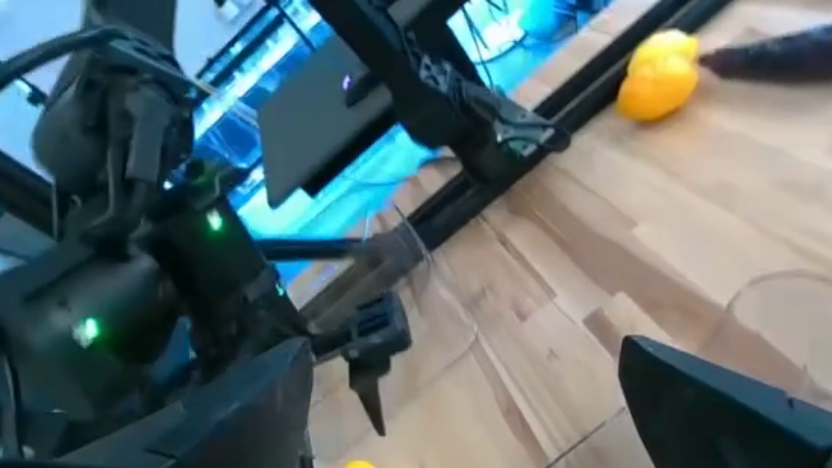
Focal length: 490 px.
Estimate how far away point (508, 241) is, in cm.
55.2
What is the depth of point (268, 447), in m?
0.083
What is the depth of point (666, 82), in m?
0.496
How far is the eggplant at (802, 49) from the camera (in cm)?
43.0
